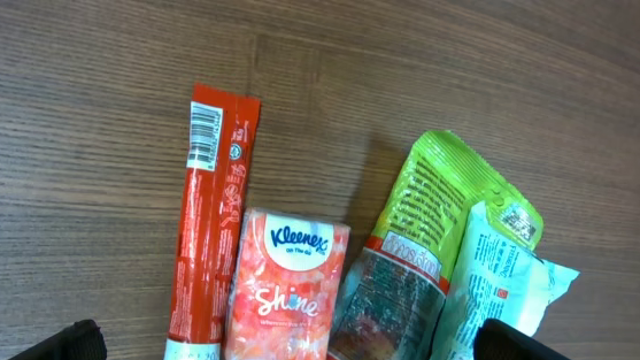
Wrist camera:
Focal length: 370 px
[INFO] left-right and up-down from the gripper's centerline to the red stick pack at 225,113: Left 3.3 centimetres, up 3.2 centimetres
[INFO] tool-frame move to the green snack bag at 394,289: Right 5.8 centimetres, down 5.9 centimetres, forward 9.6 centimetres
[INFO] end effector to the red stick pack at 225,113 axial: 11.9 centimetres
